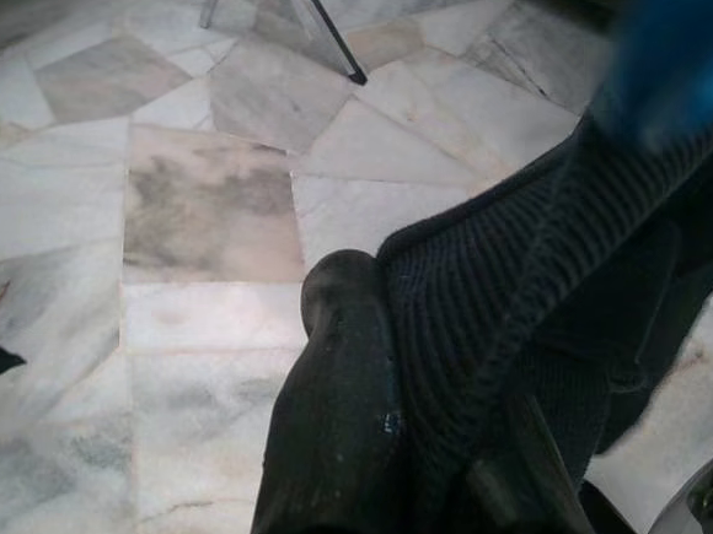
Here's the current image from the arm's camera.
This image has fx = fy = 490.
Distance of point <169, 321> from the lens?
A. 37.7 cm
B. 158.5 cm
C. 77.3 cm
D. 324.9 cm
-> C
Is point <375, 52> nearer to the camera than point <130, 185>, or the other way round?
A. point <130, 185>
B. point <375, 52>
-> A
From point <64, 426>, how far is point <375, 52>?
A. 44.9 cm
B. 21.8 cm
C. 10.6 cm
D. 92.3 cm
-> D
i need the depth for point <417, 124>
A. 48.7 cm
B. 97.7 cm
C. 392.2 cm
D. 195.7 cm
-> B
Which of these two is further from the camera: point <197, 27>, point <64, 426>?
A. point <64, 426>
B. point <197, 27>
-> B
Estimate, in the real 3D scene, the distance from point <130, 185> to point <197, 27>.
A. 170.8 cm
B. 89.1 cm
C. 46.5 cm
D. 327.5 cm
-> C
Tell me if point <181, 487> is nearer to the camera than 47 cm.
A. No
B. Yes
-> A
